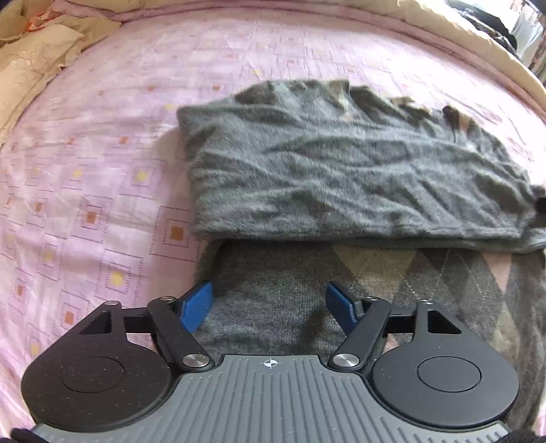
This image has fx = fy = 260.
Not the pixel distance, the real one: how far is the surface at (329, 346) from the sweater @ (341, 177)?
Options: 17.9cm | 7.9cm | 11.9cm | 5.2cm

11.9cm

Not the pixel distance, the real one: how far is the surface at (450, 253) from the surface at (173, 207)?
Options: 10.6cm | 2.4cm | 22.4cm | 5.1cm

22.4cm

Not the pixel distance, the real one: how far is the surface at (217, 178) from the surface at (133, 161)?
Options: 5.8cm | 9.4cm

9.4cm

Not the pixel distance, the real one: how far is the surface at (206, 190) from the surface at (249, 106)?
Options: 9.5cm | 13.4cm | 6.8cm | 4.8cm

9.5cm

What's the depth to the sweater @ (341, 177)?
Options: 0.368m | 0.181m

0.181m

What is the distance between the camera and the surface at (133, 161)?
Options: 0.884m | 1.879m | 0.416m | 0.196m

0.196m

